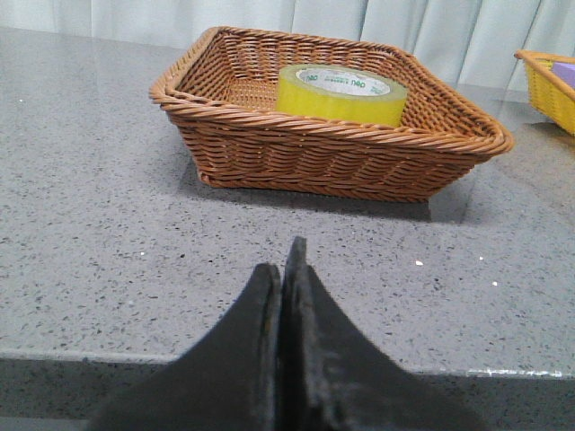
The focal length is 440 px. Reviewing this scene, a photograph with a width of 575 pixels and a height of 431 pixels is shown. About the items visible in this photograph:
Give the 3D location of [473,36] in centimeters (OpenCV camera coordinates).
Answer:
(31.4, -27.0, 75.4)

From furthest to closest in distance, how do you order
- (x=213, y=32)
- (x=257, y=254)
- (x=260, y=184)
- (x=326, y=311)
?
(x=213, y=32) > (x=260, y=184) > (x=257, y=254) > (x=326, y=311)

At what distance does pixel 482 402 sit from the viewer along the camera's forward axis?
19.9cm

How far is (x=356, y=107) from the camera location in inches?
13.08

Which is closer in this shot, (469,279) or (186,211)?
(469,279)

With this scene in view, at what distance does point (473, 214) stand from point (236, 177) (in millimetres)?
178

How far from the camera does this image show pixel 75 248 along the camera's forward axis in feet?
0.77

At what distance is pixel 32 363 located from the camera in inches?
6.85

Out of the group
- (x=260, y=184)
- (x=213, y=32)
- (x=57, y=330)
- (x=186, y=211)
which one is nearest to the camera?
(x=57, y=330)

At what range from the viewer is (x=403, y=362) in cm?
20.3

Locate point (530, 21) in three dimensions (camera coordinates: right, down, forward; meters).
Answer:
(0.404, -0.291, 0.740)

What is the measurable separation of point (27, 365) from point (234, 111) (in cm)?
15.9

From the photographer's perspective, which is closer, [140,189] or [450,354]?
[450,354]

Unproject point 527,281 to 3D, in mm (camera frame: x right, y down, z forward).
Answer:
(141, 51, 262)

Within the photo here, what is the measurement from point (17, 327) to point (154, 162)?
0.17m

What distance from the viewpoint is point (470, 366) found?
0.20 metres

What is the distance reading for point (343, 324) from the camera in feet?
0.27

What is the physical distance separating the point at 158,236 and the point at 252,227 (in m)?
0.06

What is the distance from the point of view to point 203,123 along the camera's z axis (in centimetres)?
26.5

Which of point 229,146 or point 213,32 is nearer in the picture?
point 229,146

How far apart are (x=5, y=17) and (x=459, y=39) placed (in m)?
0.74

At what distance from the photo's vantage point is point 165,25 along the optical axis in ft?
2.34

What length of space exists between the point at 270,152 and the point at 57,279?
140mm
